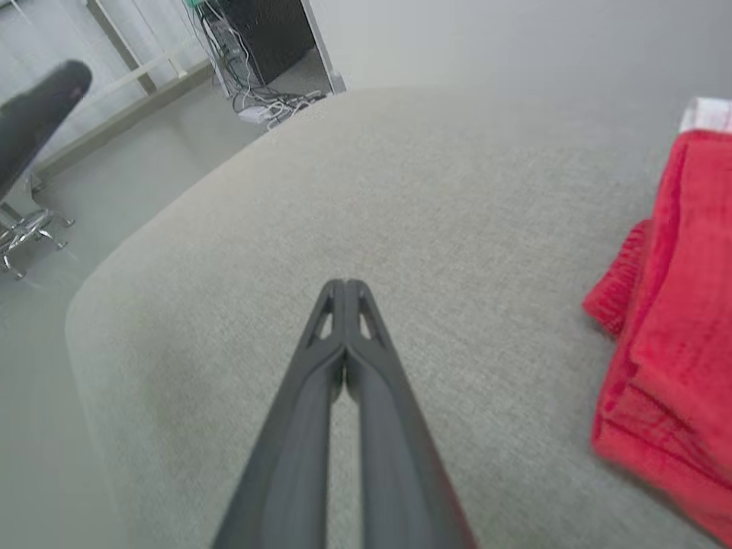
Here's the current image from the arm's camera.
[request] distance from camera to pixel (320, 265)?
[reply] Close to 26.6 cm.
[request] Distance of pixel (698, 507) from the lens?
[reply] 10.7 cm, roughly.
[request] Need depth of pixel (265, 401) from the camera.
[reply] It's 21.0 cm away.
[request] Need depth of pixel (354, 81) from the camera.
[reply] 99.3 cm from the camera.
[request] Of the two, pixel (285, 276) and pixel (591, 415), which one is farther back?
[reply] Pixel (285, 276) is farther.
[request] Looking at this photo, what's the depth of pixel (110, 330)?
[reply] Approximately 32.0 cm.
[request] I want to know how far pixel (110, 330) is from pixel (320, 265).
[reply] approx 21.0 cm
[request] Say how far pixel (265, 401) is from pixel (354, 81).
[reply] That's roughly 98.0 cm.
